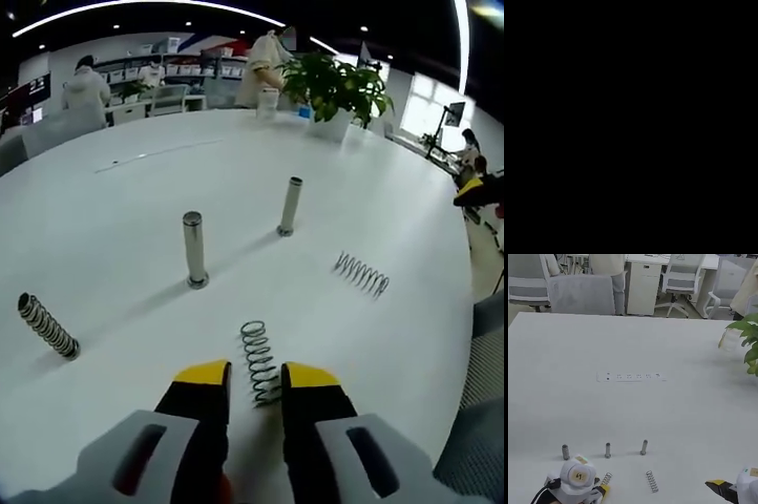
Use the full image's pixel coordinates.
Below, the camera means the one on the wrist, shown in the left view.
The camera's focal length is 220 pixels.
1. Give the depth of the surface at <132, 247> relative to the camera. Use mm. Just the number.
186
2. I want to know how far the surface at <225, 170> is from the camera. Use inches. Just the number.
13.1
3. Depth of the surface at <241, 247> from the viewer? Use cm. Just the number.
20.1
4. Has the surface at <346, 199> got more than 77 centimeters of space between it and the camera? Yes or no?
No
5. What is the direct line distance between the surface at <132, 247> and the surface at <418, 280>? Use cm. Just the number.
29.7
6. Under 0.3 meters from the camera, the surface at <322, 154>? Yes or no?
No
